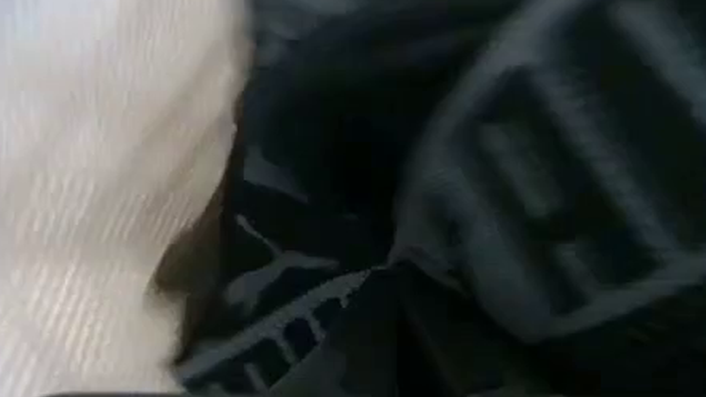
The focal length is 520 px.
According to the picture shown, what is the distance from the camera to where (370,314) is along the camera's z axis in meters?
0.079

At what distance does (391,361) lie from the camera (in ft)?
0.215

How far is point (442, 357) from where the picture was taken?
67 mm

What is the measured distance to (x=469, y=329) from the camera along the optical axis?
7.4cm

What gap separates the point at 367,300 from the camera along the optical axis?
0.085 metres
